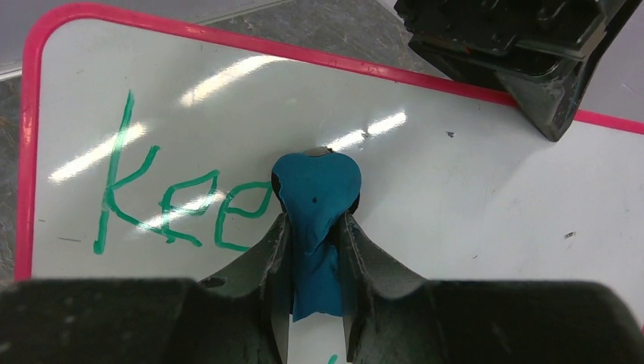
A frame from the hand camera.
Measured from the camera, the point at x=601, y=270 is 0.177 meters away.
From the viewpoint of this photo, the point at x=241, y=83 is 0.142 meters away.
Comparing the point at x=547, y=189 and the point at x=63, y=136, the smaller distance from the camera belongs to the point at x=63, y=136.
Between the point at x=142, y=259 and the point at x=470, y=20, the more distant from the lens is the point at x=142, y=259.
Measured point to point, the point at x=601, y=270 and the point at x=63, y=136 are 0.271 meters apart.
